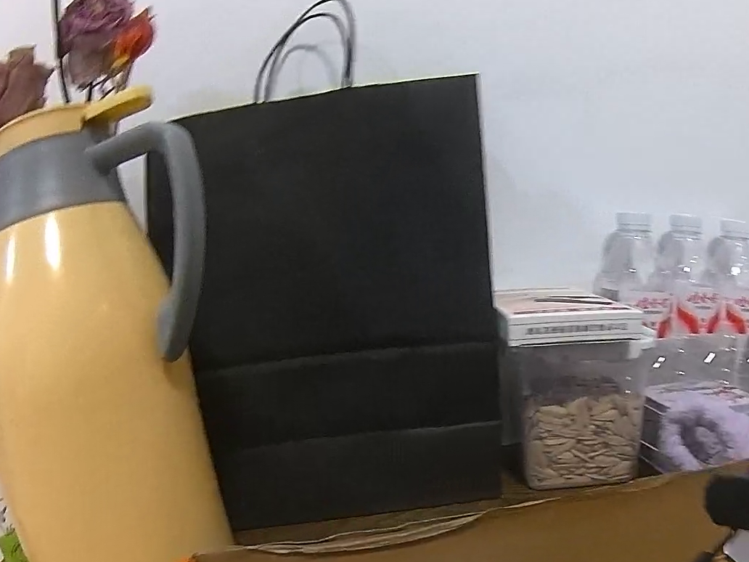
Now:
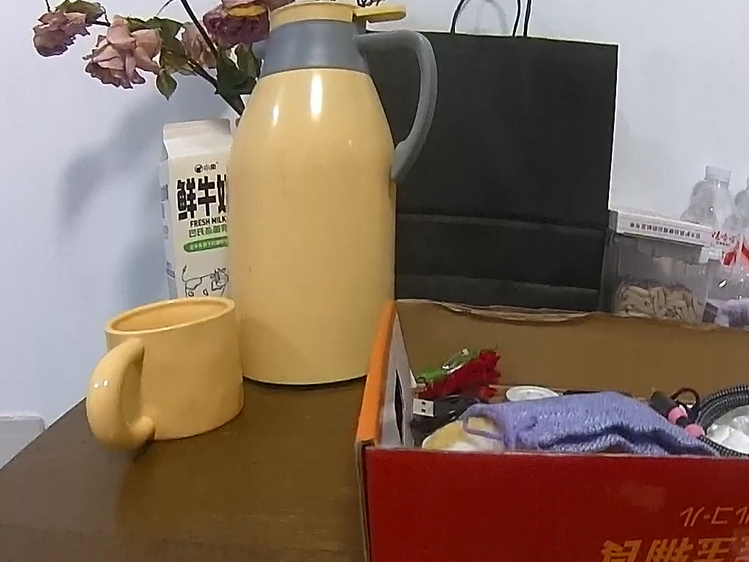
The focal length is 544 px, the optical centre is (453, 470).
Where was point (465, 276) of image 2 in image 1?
[321, 436]
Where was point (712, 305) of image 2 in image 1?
[652, 399]
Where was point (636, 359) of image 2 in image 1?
[561, 553]
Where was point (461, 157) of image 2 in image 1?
[286, 275]
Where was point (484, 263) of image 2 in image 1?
[342, 415]
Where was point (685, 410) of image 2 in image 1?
out of view
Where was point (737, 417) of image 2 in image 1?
out of view
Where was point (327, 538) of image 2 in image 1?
out of view
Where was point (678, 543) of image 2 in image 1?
out of view
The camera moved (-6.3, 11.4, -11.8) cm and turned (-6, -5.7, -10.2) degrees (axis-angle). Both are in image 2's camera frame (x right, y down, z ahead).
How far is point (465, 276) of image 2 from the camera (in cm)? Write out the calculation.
In image 1: (321, 436)
Lens distortion: too large to triangulate
Depth ~ 52.5 cm
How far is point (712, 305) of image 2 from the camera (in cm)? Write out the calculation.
In image 1: (652, 399)
Lens distortion: too large to triangulate
Depth ~ 56.3 cm
